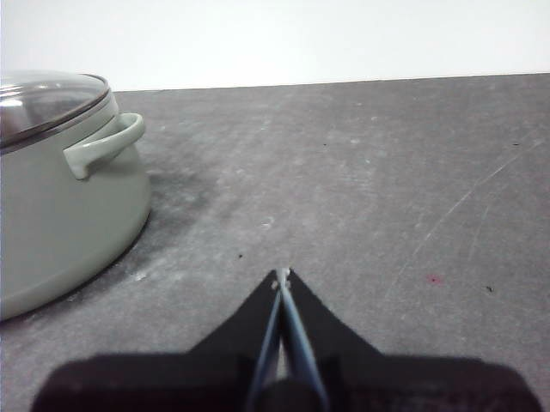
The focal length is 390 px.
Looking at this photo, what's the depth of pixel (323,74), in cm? roughly 76.0cm
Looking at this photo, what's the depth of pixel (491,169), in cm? roughly 41.1cm
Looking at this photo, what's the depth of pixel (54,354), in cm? roughly 27.6cm
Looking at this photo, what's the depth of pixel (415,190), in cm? roughly 39.4cm
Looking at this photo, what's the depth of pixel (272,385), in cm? roughly 13.6cm
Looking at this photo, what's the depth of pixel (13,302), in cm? roughly 27.9cm
